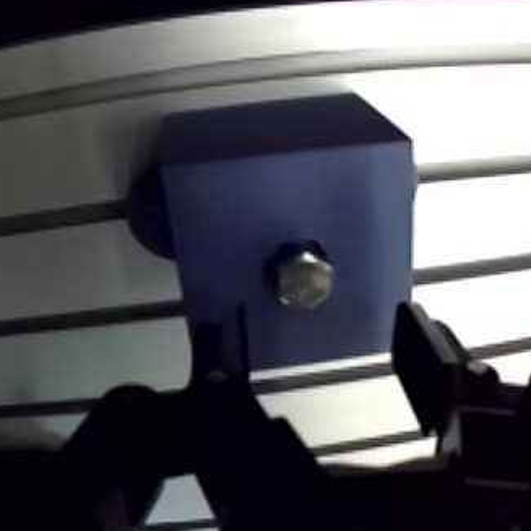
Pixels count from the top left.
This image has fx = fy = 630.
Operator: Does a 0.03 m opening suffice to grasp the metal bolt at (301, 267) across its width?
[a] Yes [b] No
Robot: a
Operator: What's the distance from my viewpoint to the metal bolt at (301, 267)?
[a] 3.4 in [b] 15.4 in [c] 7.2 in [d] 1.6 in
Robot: c
